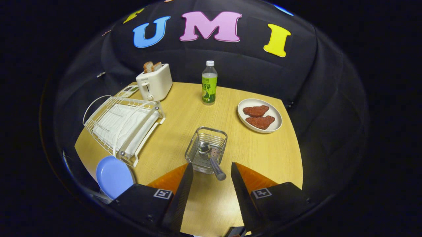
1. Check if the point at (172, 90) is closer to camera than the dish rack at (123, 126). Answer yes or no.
No
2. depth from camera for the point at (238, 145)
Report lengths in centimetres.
32.7 centimetres
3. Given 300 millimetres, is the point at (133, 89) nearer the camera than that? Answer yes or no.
No
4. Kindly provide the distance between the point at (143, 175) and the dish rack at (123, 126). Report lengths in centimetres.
25.3 centimetres
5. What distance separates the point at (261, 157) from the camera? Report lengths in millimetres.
295 millimetres
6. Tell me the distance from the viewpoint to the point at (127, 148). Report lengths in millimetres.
268 millimetres
